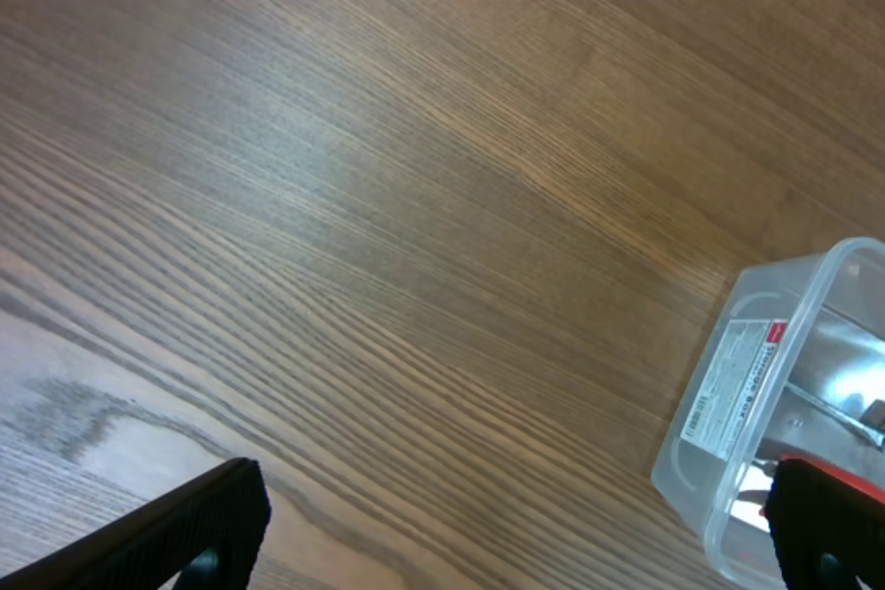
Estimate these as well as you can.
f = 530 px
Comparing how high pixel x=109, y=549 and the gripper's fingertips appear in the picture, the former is lower.
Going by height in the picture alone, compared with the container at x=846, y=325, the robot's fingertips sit lower.
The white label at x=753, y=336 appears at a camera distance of 11.7 inches.
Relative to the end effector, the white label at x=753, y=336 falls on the right.
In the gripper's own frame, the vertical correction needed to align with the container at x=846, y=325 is 4.3 inches down.
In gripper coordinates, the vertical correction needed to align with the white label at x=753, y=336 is 3.1 inches down.
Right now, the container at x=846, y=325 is 14.1 inches from the gripper tips.
